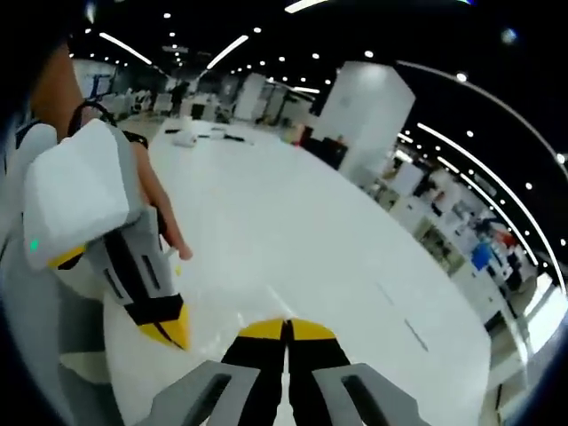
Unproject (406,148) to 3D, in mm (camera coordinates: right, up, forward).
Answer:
(3456, 2228, 4200)

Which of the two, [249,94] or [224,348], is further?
[249,94]

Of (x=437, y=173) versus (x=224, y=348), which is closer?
(x=224, y=348)

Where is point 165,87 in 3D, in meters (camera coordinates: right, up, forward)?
(-2.856, 3.345, 2.868)

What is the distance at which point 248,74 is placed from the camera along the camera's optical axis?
154.20 inches

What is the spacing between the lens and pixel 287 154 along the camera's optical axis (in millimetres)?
1173

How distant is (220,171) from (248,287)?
0.47 metres

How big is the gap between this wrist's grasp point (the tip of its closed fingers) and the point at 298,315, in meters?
0.20

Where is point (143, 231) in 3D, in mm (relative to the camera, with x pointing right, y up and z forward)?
(-89, -3, 94)

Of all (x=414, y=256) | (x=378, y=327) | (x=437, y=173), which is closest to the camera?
(x=378, y=327)

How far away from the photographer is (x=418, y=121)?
131.25 inches

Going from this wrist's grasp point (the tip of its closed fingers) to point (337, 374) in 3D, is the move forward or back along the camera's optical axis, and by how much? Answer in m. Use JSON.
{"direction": "back", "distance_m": 0.077}

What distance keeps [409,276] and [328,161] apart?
2152 mm

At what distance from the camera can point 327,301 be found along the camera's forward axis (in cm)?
34.5

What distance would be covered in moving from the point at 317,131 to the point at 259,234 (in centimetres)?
285.8

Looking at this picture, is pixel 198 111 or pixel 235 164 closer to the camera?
pixel 235 164

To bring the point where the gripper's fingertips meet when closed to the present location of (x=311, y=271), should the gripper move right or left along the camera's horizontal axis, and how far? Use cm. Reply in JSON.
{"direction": "right", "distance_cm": 4.8}

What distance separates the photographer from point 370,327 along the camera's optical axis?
12.48 inches

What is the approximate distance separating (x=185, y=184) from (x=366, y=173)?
2693mm

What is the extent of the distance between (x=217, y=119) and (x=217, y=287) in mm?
5080

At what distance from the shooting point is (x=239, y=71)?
3.79 meters

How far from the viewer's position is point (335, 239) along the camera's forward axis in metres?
0.54

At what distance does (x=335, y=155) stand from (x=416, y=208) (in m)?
1.26

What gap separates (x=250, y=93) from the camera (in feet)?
14.25

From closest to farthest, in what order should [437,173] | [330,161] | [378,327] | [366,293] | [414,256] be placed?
[378,327]
[366,293]
[414,256]
[330,161]
[437,173]

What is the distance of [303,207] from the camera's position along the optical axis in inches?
24.80

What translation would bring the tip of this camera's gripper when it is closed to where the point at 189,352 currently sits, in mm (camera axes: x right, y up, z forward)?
(-136, -110, 55)
